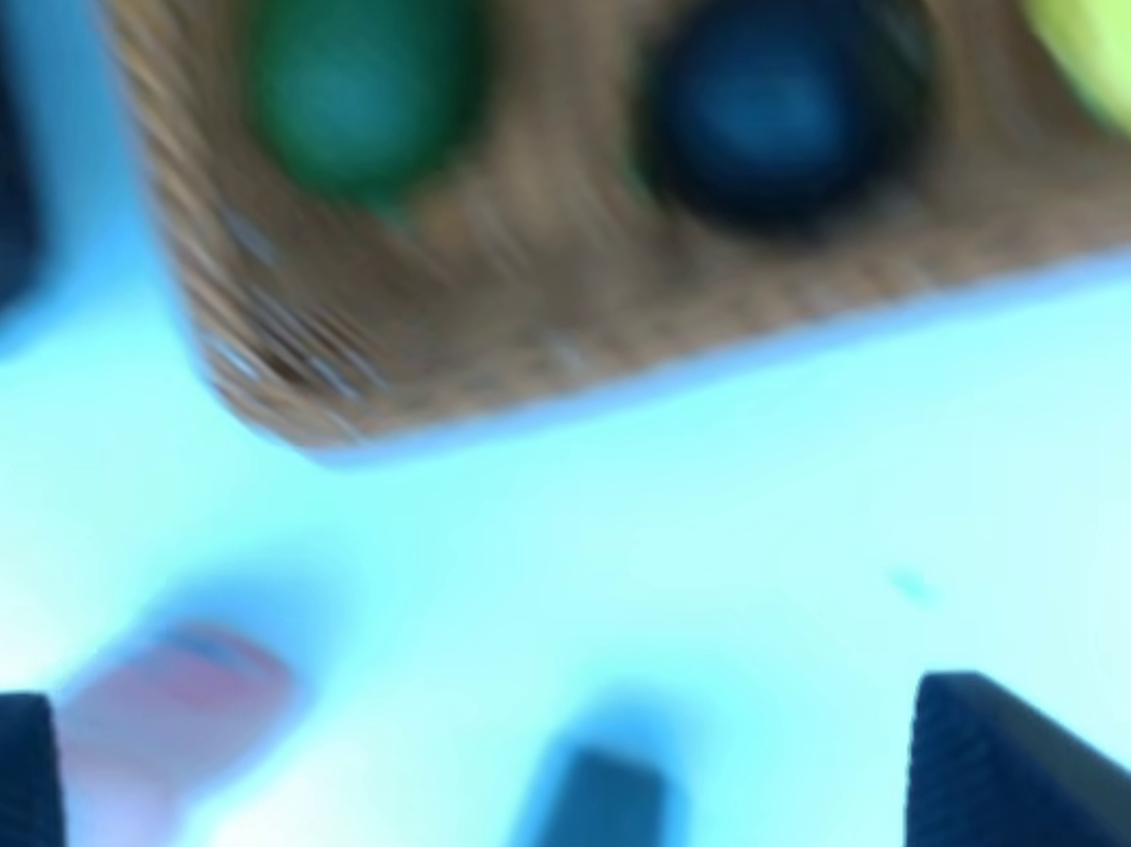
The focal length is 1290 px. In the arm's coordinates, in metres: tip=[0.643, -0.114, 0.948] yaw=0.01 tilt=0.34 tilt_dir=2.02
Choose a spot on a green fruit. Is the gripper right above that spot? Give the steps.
Green fruit: at (367, 57)
Going straight down, the gripper lands at: (582, 470)
Offset right in the image ~ -0.043 m
Offset up in the image ~ 0.094 m
Image right, in the arm's axes = (cos(yaw), sin(yaw)) = (cos(0.01), sin(0.01)) = (1.000, 0.010)
Image up, in the arm's axes = (-sin(yaw), cos(yaw)) = (-0.010, 1.000)
Move = offset right * image right + offset up * image up = -0.043 * (1.000, 0.010) + 0.094 * (-0.010, 1.000) = (-0.044, 0.094) m
New position = tip + move = (0.643, -0.114) + (-0.044, 0.094) = (0.599, -0.020) m
Distance to move = sqrt((-0.044)**2 + 0.094**2) = 0.104 m
Lined up (within 0.02 m)? 0.104 >= 0.02, so no
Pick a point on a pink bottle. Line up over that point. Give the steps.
Pink bottle: at (173, 723)
Going straight down, the gripper lands at: (582, 470)
Offset right in the image ~ -0.097 m
Offset up in the image ~ -0.057 m
Image right, in the arm's axes = (cos(yaw), sin(yaw)) = (cos(0.01), sin(0.01)) = (1.000, 0.010)
Image up, in the arm's axes = (-sin(yaw), cos(yaw)) = (-0.010, 1.000)
Move = offset right * image right + offset up * image up = -0.097 * (1.000, 0.010) + (-0.057) * (-0.010, 1.000) = (-0.096, -0.058) m
New position = tip + move = (0.643, -0.114) + (-0.096, -0.058) = (0.547, -0.172) m
Distance to move = sqrt((-0.096)**2 + (-0.058)**2) = 0.112 m
Lined up already (within 0.02 m)? 0.112 >= 0.02, so no
